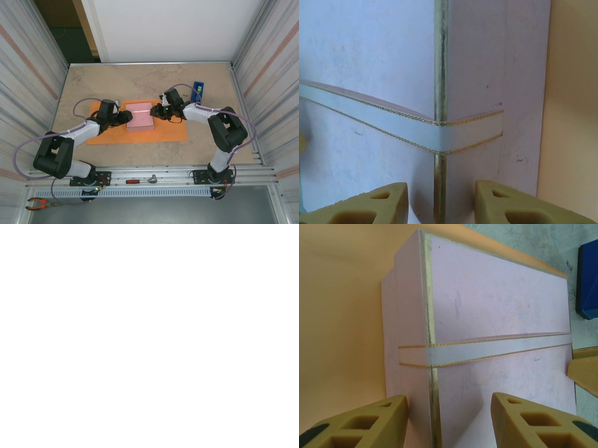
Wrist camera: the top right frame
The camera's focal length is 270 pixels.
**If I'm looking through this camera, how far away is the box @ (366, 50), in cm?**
10.1 centimetres

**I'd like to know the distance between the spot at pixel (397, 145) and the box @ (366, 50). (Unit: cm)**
3.8 centimetres

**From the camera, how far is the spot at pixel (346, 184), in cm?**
13.5 centimetres

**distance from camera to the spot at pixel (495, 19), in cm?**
8.6 centimetres

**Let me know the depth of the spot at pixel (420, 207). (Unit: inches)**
3.6 inches

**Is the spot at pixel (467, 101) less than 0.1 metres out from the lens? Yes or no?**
Yes

